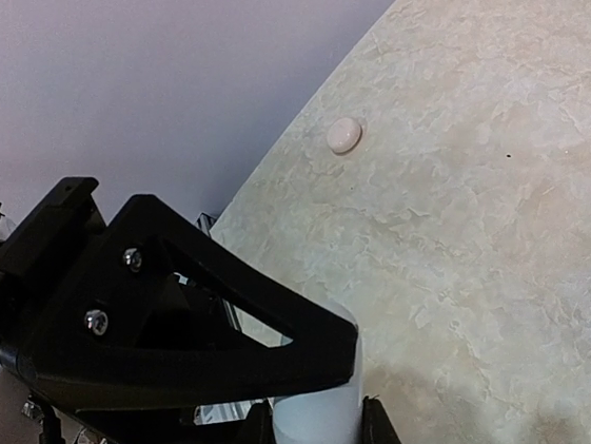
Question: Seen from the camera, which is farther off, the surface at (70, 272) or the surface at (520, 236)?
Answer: The surface at (520, 236) lies farther out.

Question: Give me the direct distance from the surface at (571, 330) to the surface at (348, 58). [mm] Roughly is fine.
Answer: ~493 mm

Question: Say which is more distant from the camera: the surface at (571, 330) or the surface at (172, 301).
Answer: the surface at (571, 330)

